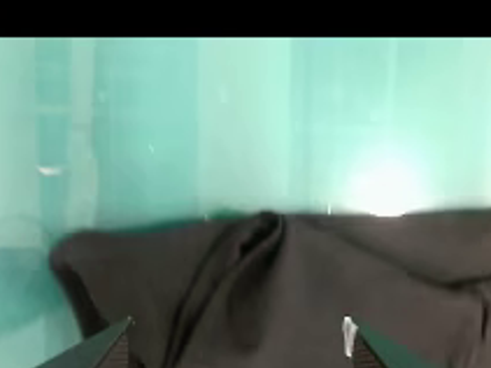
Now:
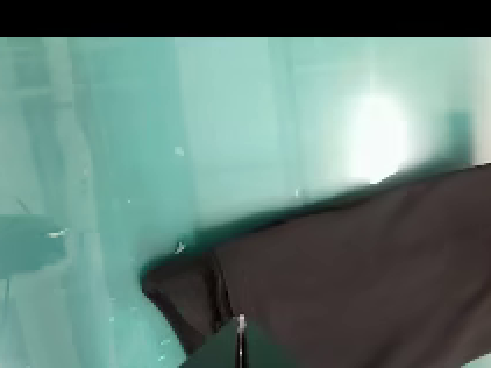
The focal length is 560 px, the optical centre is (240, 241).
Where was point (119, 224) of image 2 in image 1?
[128, 172]
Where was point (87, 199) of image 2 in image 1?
[91, 128]
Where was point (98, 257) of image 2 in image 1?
[93, 209]
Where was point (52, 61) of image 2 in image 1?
out of view
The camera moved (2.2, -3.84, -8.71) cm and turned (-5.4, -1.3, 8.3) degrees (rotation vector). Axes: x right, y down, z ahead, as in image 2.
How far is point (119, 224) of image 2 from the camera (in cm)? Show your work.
In image 1: (128, 172)
Lens distortion: small
Without the rotation = (128, 172) rotated by (5.4, 1.3, -8.3) degrees = (127, 135)
Shift in y = 135 − 224 = -89 px
Pixels from centre = 135 − 241 = -106 px
Depth = (focal length × move down − pixels from centre × move ahead) ÷ shift = (560 × (-3.84) − (-106) × (-8.71)) ÷ (-89) = (-2150.4 − 923.26) ÷ (-89) = -3073.66 ÷ (-89) = 34.5 cm
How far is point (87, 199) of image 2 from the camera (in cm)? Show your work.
In image 1: (91, 128)
Lens distortion: small
Without the rotation = (91, 128) rotated by (5.4, 1.3, -8.3) degrees = (83, 95)
Shift in y = 95 − 199 = -104 px
Pixels from centre = 95 − 241 = -146 px
Depth = (focal length × move down − pixels from centre × move ahead) ÷ shift = (560 × (-3.84) − (-146) × (-8.71)) ÷ (-104) = (-2150.4 − 1271.66) ÷ (-104) = -3422.06 ÷ (-104) = 32.9 cm
